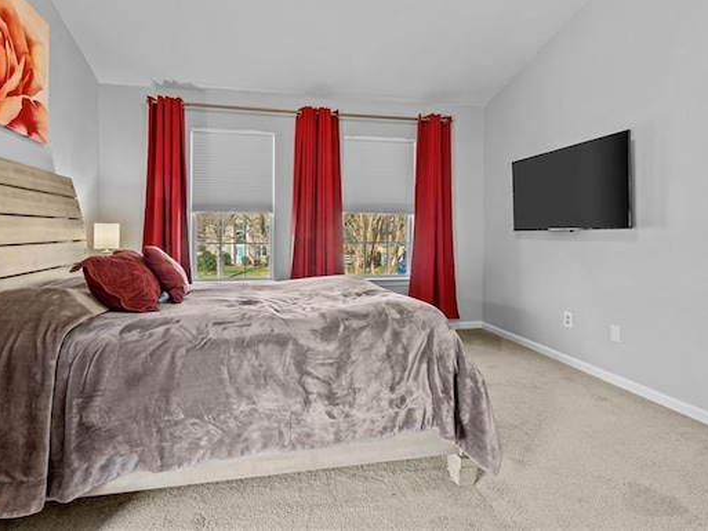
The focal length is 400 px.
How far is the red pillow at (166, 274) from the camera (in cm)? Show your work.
Opposite edges: (146, 245), (182, 301)
True size ≈ 36.7 cm
Apparent size = √((182 - 146)² + (301 - 245)²) = 67 px
Depth = focal length × true size / apparent size = 400 × 36.7 / 67 = 219.1 cm
